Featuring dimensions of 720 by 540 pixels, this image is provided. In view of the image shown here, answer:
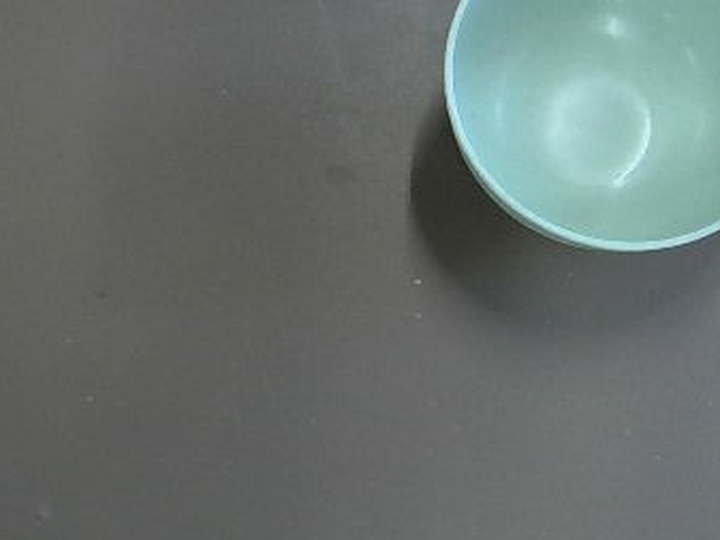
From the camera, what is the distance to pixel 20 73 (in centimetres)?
43.2

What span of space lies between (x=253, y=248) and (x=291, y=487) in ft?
0.333

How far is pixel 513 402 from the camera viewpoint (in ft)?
1.339

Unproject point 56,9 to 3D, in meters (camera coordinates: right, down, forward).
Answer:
(-0.134, -0.115, 0.438)

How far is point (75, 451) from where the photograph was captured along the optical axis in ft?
1.311

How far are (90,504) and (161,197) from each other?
5.21 inches

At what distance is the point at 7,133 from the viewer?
42.6 cm

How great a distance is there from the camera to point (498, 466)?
403 mm

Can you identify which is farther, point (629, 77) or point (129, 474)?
point (629, 77)

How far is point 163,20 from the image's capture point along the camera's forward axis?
438 mm

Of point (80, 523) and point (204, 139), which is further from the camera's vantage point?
point (204, 139)

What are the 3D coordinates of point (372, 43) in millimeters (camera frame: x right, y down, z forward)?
(5, -99, 438)

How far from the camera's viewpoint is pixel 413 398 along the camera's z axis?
0.408 m

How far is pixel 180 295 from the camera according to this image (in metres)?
0.414

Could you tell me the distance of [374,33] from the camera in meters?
0.439

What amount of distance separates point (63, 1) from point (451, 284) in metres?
0.212

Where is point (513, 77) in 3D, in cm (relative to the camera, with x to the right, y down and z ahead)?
(6.3, -7.9, 41.7)

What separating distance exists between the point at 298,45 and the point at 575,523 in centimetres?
23.5

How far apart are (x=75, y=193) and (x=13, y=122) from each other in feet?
0.139

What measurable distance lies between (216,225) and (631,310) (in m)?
0.178

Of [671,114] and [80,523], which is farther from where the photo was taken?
[671,114]
